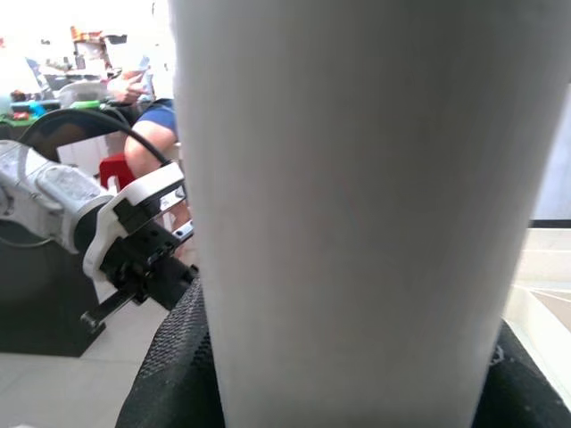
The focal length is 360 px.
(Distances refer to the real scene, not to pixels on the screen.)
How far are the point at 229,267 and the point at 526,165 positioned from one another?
4.3 centimetres

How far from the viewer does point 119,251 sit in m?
0.252

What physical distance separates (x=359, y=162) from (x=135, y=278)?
25.2cm

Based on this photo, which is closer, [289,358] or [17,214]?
[289,358]

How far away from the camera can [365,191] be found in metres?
0.044

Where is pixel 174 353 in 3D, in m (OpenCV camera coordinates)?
(-0.019, 0.025, 0.062)

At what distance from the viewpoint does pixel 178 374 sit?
59 mm

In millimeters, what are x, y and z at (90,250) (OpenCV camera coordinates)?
(-137, 29, 256)

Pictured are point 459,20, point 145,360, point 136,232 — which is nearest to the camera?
point 459,20

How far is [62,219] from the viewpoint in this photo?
0.306 meters

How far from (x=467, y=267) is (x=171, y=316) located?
53 mm

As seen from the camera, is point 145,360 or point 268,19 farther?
point 145,360

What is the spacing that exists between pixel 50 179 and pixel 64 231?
0.048 m

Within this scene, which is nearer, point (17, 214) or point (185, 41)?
point (185, 41)

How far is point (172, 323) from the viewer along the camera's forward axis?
0.067 m

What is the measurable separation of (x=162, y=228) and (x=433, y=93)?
252mm

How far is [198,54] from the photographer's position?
4.5 cm

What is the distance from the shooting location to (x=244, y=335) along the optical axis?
0.190 feet

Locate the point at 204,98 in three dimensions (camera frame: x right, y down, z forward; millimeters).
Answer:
(-10, -15, 47)

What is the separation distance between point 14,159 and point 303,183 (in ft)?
1.198

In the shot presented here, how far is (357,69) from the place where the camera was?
0.130 feet

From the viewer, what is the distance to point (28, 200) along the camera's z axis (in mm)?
309

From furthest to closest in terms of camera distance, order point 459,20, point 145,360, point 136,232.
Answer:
point 136,232 > point 145,360 > point 459,20
